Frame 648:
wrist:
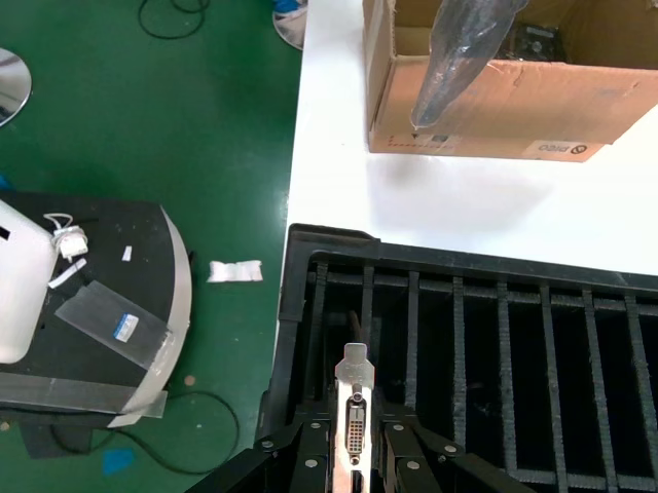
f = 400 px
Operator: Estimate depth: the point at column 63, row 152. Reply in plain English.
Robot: The depth is 4.2 ft.
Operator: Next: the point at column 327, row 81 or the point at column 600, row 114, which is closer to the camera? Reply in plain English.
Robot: I'd say the point at column 600, row 114.
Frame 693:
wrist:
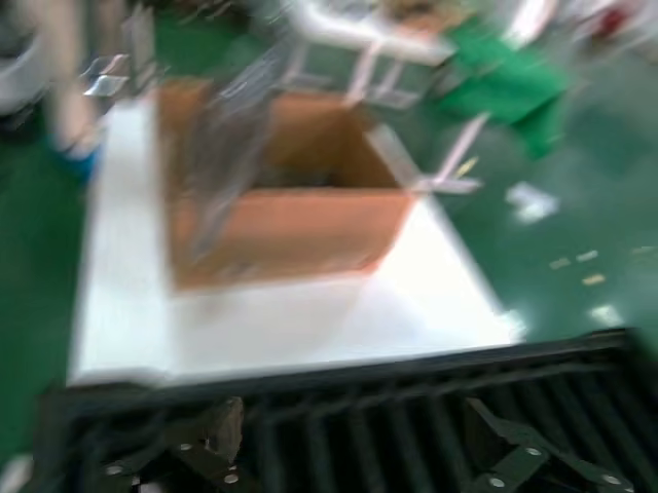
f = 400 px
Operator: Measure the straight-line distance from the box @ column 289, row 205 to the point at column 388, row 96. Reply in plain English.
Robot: About 8.9 ft apart.
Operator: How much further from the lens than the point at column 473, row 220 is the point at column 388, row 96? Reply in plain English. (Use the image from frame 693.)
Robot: by 2.6 ft
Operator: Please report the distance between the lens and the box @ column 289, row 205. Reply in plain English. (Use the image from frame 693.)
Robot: 1.5 ft, roughly.
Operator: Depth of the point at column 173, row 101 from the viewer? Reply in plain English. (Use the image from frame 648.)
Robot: It's roughly 4.5 ft from the lens.
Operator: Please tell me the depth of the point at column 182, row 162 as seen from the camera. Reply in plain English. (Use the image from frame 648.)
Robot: 4.3 ft or so.
